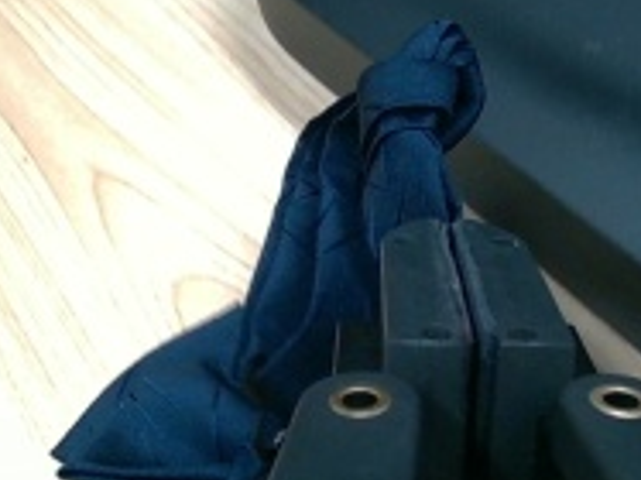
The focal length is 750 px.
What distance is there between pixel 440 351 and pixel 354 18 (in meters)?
0.159

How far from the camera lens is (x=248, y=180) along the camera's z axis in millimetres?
193

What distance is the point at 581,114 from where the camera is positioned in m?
0.179

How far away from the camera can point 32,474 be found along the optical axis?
15.7cm

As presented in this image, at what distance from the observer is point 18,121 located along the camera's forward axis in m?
0.225

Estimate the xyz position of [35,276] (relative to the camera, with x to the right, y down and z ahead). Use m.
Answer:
(-0.069, 0.009, 0.189)

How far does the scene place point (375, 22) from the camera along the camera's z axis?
21.5 centimetres

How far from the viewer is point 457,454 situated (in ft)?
0.261

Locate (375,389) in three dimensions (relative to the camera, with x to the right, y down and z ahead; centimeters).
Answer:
(0.6, 1.5, 7.3)

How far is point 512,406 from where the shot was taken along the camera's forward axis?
78mm

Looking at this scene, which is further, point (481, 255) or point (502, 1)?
point (502, 1)

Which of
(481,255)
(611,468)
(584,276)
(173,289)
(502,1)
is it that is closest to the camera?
(611,468)

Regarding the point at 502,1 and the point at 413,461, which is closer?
the point at 413,461

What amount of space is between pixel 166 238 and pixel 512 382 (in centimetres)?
12.5

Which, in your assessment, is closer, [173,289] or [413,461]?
[413,461]

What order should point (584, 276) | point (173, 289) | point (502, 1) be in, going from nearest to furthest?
point (584, 276) → point (173, 289) → point (502, 1)

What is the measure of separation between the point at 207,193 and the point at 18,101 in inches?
3.02

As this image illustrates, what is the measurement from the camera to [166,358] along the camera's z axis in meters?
0.157

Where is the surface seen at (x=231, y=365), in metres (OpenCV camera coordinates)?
(-0.018, 0.025, 0.151)

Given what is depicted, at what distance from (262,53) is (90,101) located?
52 mm

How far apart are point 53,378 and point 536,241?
0.360ft

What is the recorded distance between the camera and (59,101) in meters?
0.226

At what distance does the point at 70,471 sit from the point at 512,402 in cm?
10.4
